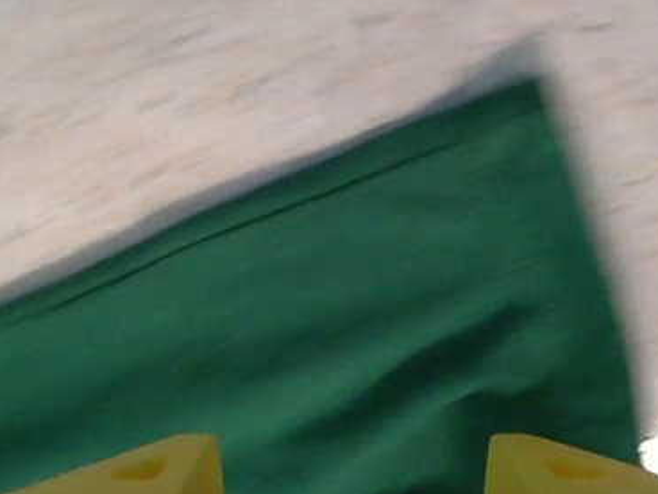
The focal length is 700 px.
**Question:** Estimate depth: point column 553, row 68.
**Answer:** 15.1 centimetres

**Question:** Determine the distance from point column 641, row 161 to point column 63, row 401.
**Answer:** 15.5 centimetres

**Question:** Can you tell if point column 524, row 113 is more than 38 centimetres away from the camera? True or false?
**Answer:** false

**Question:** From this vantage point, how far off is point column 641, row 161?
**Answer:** 15.5 centimetres

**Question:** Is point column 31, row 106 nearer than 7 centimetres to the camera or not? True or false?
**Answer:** false

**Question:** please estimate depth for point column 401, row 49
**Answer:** 15.3 centimetres

